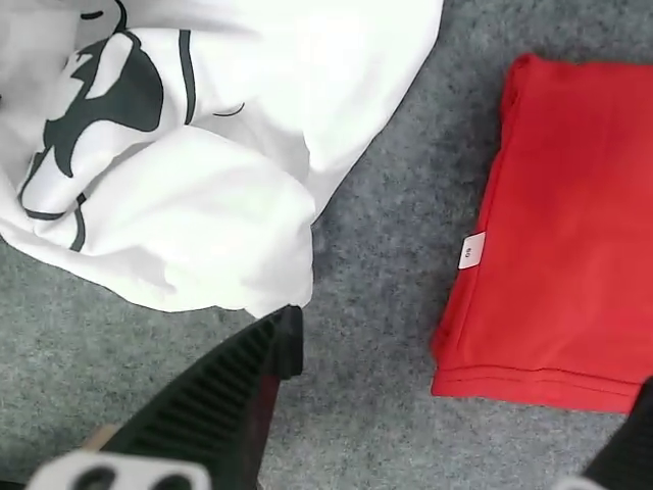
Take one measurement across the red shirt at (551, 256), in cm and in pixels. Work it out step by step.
Real span ~ 16.7 cm
Edges: (538, 404), (569, 64)
Span in the image = sqrt((569 - 538)**2 + (404 - 64)**2) = 341 px
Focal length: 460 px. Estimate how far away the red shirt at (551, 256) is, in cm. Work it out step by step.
Distance = focal length * real span / span in the image = 460 * 16.7 / 341 = 22.5 cm
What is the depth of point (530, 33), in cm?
20.9
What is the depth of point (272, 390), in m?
0.11
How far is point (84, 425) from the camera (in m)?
0.25
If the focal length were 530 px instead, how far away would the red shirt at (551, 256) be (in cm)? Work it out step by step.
Distance = focal length * real span / span in the image = 530 * 16.7 / 341 = 26.0 cm
